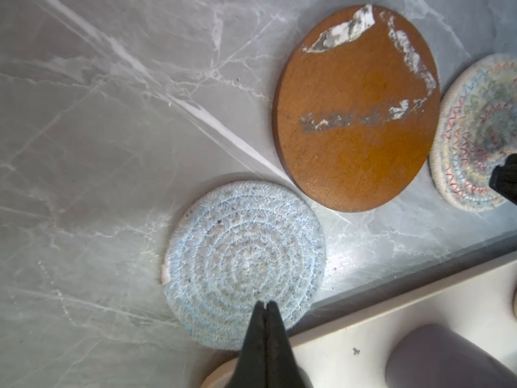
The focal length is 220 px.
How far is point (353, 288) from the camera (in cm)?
16.8
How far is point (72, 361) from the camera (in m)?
0.131
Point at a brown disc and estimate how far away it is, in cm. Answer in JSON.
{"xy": [356, 111], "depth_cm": 12.8}
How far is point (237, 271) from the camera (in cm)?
13.7
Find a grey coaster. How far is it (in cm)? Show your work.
Pixel: (244, 255)
Endpoints: (164, 295), (322, 228)
Size in the image = √((322 - 164)² + (295 - 228)²) = 172 px
Actual size ≈ 10.4 cm
Distance = focal length · actual size / size in the image = 220 · 10.4 / 172 = 13.3 cm
